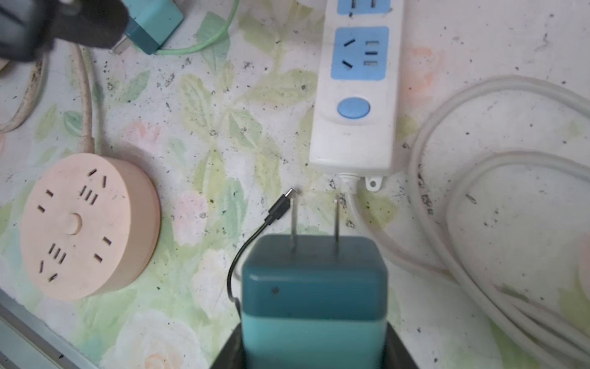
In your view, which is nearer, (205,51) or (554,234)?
(554,234)

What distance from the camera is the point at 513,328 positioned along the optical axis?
0.153 meters

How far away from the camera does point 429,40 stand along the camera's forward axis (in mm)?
189

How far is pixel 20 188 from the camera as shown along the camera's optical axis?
277mm

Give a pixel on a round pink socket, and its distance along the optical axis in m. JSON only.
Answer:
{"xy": [89, 224], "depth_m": 0.213}

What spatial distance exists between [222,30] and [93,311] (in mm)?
235

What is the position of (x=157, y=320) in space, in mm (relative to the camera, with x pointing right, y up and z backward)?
(-103, -96, -222)

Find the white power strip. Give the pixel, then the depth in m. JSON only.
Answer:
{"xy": [358, 56], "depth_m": 0.173}

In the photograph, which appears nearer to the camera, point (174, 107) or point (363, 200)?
point (363, 200)

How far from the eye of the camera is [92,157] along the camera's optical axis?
0.220m

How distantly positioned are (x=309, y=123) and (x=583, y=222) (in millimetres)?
180

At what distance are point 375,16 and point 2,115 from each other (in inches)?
14.36

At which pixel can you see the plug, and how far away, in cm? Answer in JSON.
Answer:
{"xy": [313, 289], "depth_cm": 7.3}

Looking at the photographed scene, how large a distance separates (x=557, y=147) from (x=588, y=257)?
2.44 inches

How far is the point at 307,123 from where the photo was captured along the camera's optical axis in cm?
20.7

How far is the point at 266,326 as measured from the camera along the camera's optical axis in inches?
2.98

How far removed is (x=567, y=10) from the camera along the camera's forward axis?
16.7 centimetres

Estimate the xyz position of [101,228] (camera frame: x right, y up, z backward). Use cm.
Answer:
(-13.7, -2.9, -21.0)

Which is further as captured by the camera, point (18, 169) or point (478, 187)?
point (18, 169)

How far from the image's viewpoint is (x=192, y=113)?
0.236 m

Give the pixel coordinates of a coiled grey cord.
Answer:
[521,159]
